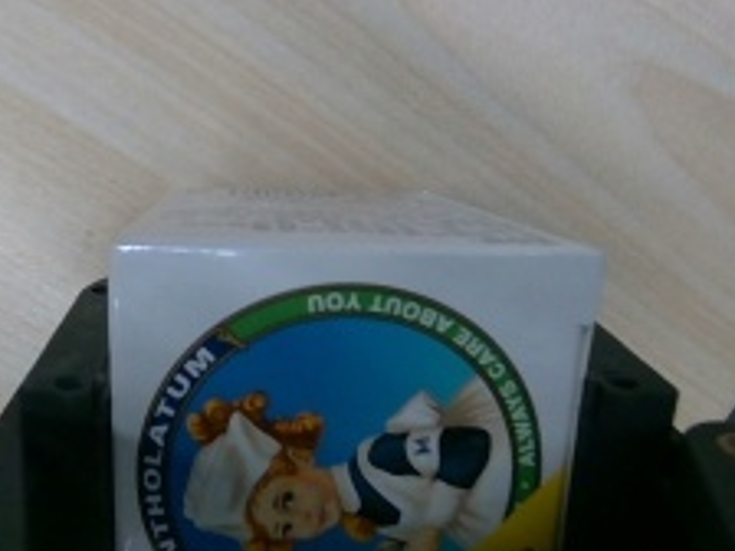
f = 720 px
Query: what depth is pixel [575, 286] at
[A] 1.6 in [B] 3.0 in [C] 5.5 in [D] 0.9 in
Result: B
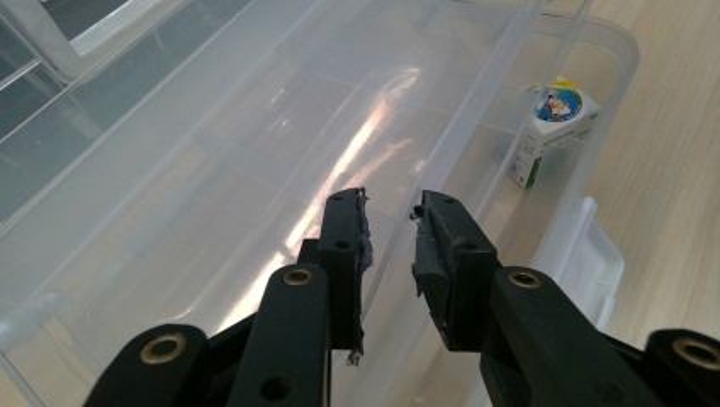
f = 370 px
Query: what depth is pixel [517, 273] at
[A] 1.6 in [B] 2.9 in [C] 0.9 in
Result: B
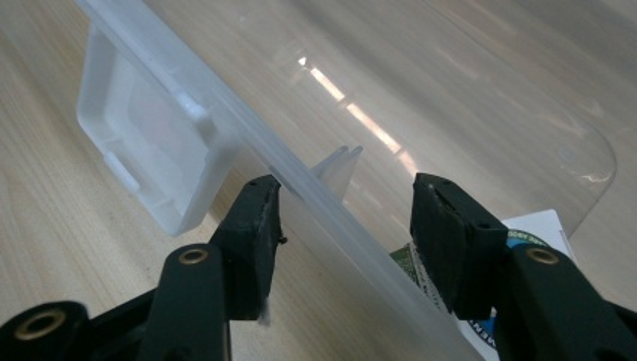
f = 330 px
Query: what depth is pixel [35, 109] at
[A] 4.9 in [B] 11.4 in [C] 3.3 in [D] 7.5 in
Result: D
